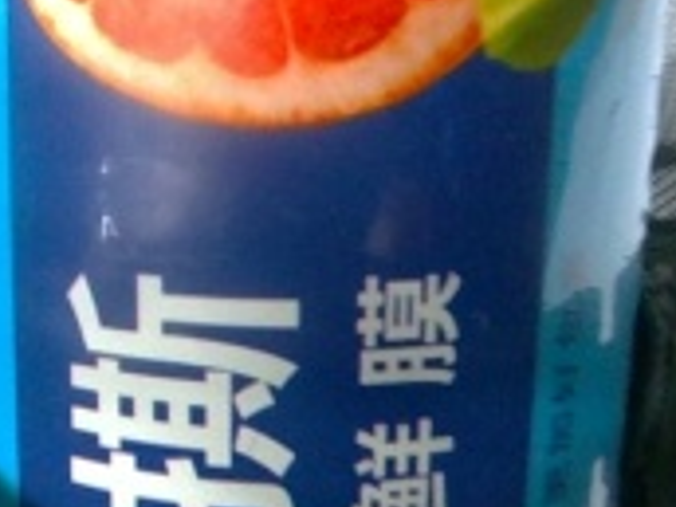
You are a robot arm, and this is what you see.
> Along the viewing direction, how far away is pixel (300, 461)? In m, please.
0.056 metres
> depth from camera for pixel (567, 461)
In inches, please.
2.6 inches
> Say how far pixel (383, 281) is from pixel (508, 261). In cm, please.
0.8 centimetres
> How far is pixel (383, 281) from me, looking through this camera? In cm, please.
5.4 centimetres
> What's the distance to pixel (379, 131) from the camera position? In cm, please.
5.1 centimetres
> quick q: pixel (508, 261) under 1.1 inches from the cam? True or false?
False
